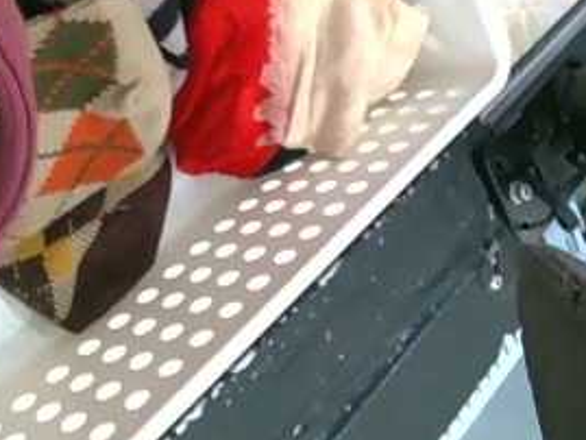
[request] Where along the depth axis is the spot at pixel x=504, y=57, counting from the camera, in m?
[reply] Roughly 0.401 m.
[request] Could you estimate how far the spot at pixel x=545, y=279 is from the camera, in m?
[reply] 0.137 m, roughly.
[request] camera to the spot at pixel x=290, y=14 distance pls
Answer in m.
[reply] I'd estimate 0.373 m.
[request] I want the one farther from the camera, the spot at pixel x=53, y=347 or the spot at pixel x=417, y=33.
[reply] The spot at pixel x=417, y=33 is farther.
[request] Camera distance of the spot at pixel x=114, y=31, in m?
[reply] The camera is 0.301 m from the spot at pixel x=114, y=31.
